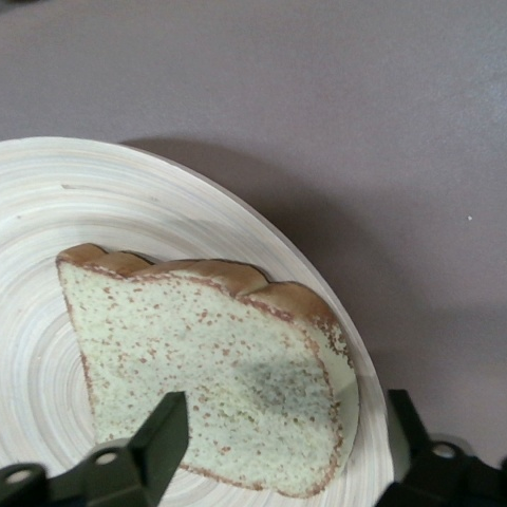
### how far left right up down to get on the bread
I need it in cm. Leave out the unit. Use signs: + is right and down.
-3, -2

